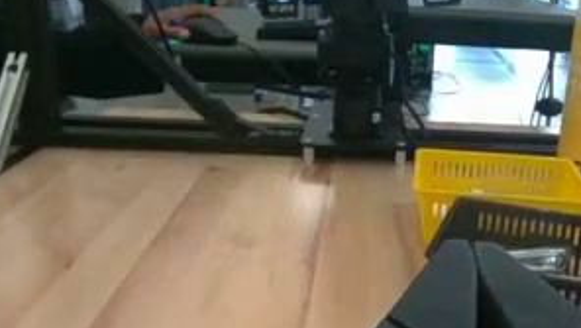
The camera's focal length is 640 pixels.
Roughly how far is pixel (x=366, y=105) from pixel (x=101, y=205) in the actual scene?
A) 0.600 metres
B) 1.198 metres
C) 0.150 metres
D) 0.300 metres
D
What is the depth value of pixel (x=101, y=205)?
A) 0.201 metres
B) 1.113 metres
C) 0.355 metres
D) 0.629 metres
D
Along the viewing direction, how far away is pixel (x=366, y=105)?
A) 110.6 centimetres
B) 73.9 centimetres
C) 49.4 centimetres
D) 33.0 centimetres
B
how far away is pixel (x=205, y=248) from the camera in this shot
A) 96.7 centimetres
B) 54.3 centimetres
B
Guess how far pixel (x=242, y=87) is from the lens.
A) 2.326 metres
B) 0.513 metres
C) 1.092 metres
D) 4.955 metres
C
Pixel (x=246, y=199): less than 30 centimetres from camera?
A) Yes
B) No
B
